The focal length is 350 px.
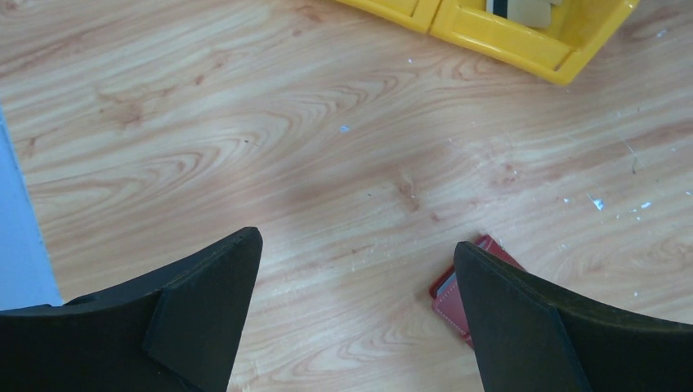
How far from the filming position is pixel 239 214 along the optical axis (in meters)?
0.31

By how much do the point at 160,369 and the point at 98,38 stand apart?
0.34 metres

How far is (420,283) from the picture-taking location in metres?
0.31

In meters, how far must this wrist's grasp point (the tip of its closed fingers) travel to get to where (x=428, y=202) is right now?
0.17

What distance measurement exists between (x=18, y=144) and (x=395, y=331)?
1.222 ft

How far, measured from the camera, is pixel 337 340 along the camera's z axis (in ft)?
1.01

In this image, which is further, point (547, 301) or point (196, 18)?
point (196, 18)

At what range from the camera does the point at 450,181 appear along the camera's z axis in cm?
30.7

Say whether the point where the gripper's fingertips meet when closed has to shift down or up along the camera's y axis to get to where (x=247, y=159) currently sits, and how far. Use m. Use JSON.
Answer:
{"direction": "up", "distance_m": 0.053}

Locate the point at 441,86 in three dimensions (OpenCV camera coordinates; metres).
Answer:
(0.078, -0.098, 0.307)

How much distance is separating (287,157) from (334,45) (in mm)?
106

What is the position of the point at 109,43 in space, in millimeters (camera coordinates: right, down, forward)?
(-215, -138, 309)

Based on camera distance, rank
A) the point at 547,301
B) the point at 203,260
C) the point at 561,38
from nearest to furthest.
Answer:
the point at 547,301, the point at 203,260, the point at 561,38

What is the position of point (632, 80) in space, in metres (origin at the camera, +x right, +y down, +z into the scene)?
(0.245, -0.105, 0.306)

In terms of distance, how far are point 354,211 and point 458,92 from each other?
0.14 metres

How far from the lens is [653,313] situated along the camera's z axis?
0.30 m

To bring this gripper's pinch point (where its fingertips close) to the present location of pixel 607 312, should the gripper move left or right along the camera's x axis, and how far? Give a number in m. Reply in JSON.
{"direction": "right", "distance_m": 0.056}

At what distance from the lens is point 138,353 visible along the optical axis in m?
0.07

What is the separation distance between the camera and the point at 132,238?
1.014ft

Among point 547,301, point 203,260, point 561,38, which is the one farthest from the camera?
point 561,38

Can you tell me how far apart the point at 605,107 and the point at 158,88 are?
1.292 feet

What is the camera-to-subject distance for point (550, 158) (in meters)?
0.31

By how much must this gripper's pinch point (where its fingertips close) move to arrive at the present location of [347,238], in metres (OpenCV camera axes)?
(-0.004, 0.016, 0.159)

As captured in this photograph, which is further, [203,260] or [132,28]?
[132,28]

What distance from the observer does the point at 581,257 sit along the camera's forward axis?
0.31m

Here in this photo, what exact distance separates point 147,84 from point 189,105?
4.2 centimetres
